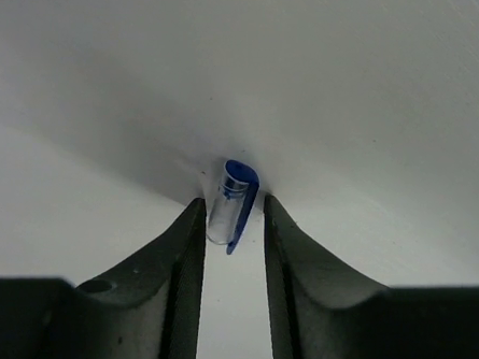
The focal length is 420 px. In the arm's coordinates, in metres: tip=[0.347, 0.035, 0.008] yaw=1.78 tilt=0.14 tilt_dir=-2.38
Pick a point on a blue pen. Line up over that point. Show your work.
Blue pen: at (238, 186)
Where the gripper would land: (231, 205)
Offset right in the picture ~ 0.002 m
Offset up in the picture ~ 0.013 m
Picture right, in the arm's axes = (cos(yaw), sin(yaw)) = (cos(1.78), sin(1.78)) = (-0.208, 0.978)
Picture up, in the arm's axes = (-sin(yaw), cos(yaw)) = (-0.978, -0.208)
Move = offset right * picture right + offset up * picture up = 0.002 * (-0.208, 0.978) + 0.013 * (-0.978, -0.208) = (-0.013, -0.001) m
Goal = tip + move = (0.347, 0.035) + (-0.013, -0.001) = (0.334, 0.034) m
Length of the move = sqrt((-0.013)**2 + (-0.001)**2) = 0.013 m
Lined up before moving (within 0.02 m)? 0.013 < 0.02, so yes
